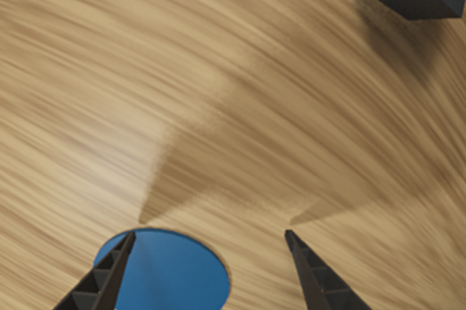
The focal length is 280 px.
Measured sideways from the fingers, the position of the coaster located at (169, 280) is 26 millimetres to the left.
